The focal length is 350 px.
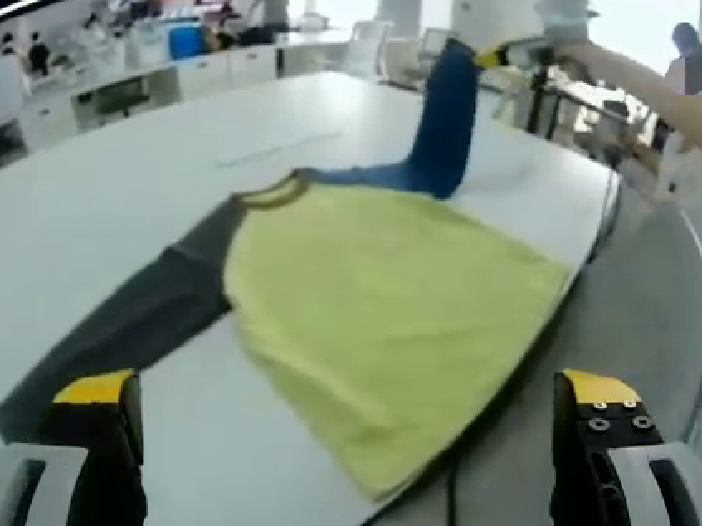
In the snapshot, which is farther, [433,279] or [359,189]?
[359,189]

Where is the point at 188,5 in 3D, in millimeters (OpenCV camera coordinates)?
(-4008, -6189, 6208)

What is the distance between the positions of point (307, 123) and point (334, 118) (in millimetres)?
75

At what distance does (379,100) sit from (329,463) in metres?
0.993

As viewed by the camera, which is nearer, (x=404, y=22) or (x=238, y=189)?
(x=238, y=189)

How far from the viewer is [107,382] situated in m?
0.092

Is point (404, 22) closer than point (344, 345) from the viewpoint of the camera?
No

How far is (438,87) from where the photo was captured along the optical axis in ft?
1.515

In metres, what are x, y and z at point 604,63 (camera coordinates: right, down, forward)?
(0.330, -0.243, 0.307)

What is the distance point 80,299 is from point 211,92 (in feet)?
7.659

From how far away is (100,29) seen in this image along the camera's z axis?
365.3 cm

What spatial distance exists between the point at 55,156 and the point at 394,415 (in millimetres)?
1035

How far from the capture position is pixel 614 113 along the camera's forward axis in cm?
66.3

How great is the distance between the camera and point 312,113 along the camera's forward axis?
0.863 metres

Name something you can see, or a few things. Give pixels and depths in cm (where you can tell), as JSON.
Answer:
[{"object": "grey sleeve", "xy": [131, 321], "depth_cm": 32.7}, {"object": "white table", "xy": [48, 204], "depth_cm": 50.2}, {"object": "blue sleeve", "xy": [443, 121], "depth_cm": 48.9}, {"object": "black cable", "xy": [450, 520]}, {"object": "yellow shirt", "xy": [380, 294], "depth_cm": 38.1}]

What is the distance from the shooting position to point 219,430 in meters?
0.253

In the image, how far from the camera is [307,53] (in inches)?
108.26

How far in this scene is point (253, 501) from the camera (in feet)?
0.688
